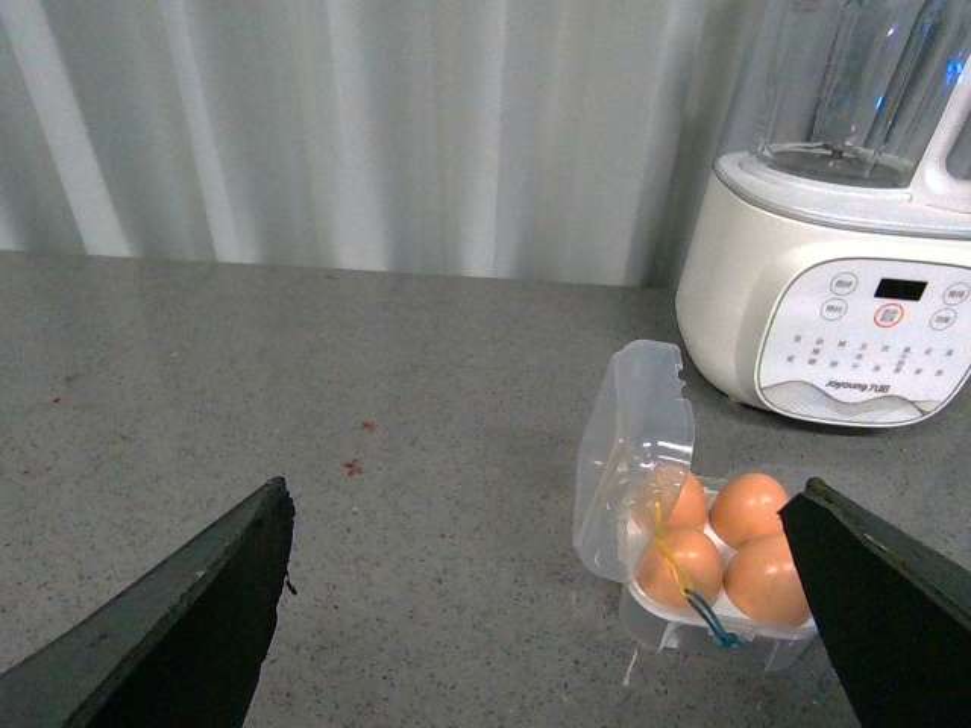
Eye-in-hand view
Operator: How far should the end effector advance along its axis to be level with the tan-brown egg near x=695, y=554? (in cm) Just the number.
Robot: 12.8
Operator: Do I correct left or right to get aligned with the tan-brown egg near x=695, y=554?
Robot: right
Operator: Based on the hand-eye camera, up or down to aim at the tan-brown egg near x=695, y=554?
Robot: down
